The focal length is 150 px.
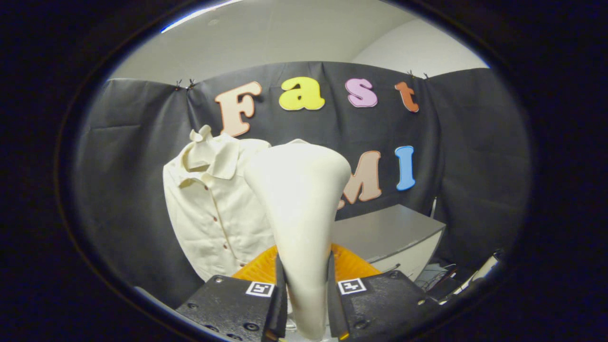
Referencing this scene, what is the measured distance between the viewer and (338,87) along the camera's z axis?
702mm

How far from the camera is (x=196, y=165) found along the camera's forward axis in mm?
349

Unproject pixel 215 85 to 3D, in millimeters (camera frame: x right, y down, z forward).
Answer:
(-571, -627, 644)

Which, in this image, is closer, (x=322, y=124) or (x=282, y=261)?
(x=282, y=261)

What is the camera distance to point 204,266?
332 millimetres

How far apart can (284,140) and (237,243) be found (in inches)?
21.79

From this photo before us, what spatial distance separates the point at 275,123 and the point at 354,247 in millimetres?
692

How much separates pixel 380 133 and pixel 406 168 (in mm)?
287

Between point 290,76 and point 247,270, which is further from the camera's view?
point 290,76

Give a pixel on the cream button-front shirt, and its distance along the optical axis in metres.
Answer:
(209, 213), 0.344 metres

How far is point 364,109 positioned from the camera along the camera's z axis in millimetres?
724

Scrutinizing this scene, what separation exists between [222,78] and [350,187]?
107.5cm

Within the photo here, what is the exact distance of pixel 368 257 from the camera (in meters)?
0.336

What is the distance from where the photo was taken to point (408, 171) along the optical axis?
2.546 feet

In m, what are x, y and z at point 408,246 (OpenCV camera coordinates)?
(0.294, 0.242, 0.329)

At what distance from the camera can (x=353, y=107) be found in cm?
71.9

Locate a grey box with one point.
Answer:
(389, 232)

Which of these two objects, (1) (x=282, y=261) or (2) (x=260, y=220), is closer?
(1) (x=282, y=261)

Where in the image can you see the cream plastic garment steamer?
[299, 199]

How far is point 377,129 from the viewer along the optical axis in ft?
2.423
